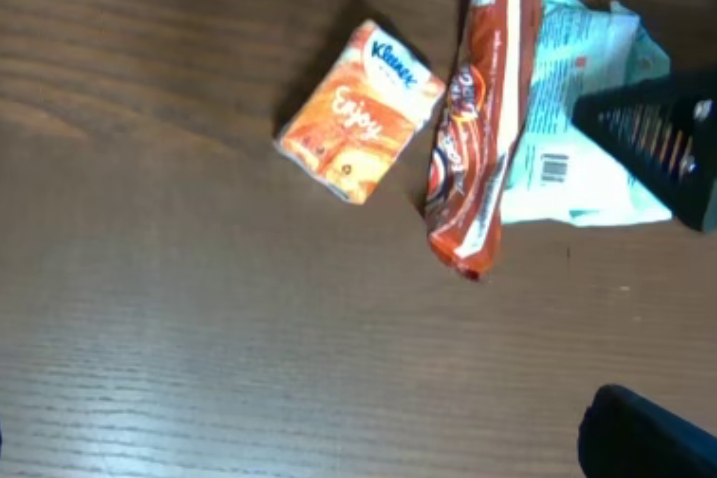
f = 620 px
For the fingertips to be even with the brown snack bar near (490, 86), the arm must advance 0.221 m.
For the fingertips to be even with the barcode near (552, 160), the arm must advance 0.205 m.
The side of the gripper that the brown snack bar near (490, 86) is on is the right.
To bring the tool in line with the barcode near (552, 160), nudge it right.
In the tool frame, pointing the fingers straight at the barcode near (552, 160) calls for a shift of 0.129 m to the right and 0.040 m down.
